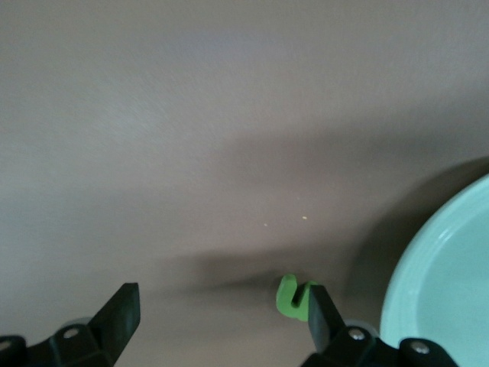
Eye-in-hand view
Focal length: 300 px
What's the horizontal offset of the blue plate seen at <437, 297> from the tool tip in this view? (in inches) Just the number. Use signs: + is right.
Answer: 4.7
